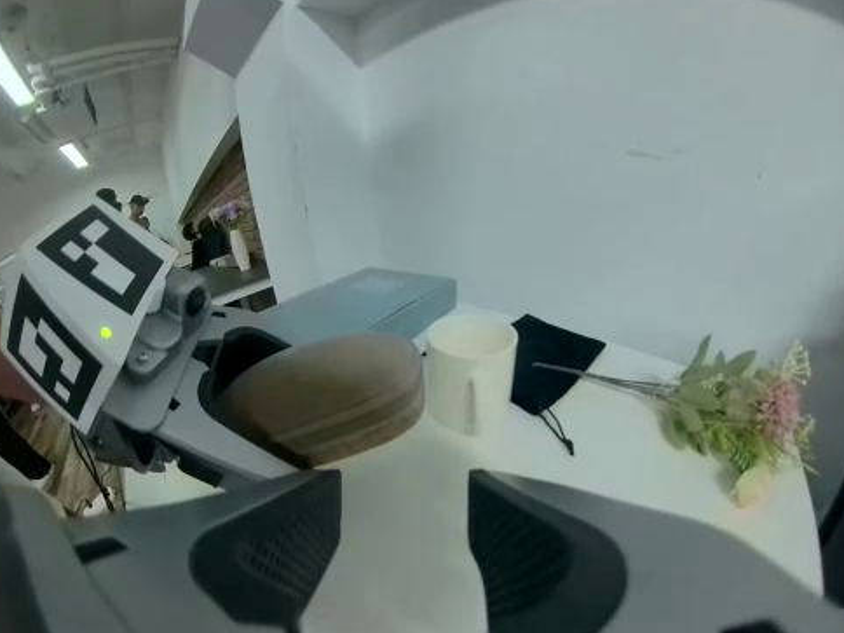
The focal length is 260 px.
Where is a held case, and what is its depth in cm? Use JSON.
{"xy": [321, 396], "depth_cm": 13.1}
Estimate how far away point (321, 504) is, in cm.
8.2
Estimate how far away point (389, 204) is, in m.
0.614
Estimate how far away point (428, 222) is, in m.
0.562
